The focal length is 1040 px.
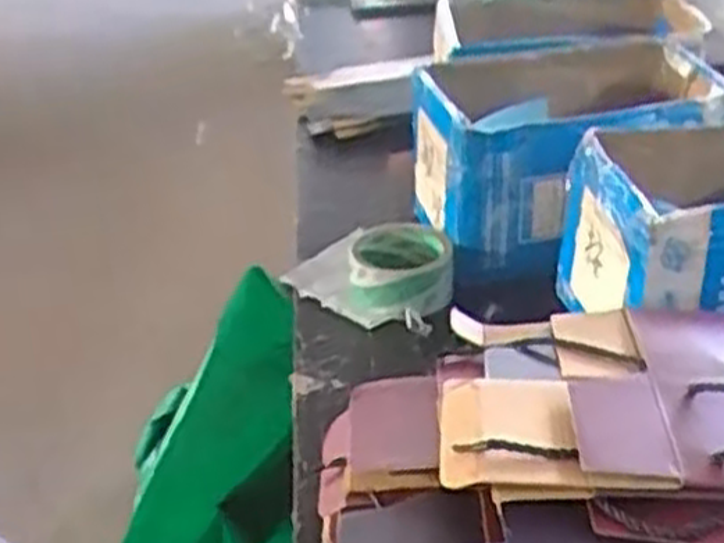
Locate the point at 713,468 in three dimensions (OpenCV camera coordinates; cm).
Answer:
(17.4, 9.8, 51.5)

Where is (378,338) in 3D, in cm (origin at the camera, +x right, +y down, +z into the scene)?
(1.4, 5.4, 84.8)

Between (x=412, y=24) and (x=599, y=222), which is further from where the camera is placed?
(x=412, y=24)

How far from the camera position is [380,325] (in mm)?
852

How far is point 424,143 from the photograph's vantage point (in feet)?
2.904

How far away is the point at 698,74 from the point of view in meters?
0.917

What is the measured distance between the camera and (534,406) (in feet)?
1.826

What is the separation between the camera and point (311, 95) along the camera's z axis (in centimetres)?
119.4

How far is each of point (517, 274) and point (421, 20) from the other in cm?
62.4

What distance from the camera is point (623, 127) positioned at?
81.4cm

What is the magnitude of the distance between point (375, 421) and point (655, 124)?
1.169 ft

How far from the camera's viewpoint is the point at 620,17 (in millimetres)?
1166

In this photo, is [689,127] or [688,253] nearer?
[688,253]

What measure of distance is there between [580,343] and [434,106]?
1.010ft

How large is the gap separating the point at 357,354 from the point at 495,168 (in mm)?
185

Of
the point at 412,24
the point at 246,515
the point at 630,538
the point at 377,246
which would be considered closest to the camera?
the point at 630,538

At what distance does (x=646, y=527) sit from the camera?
1.637ft

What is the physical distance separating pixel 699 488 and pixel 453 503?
0.126m

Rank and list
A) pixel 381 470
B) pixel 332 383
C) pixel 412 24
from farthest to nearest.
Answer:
1. pixel 412 24
2. pixel 332 383
3. pixel 381 470

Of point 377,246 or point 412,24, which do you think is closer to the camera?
point 377,246

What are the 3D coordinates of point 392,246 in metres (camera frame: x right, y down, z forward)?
(0.026, -0.021, 0.892)

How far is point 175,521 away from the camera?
1.004m

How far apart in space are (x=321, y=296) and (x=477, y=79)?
23.3 centimetres
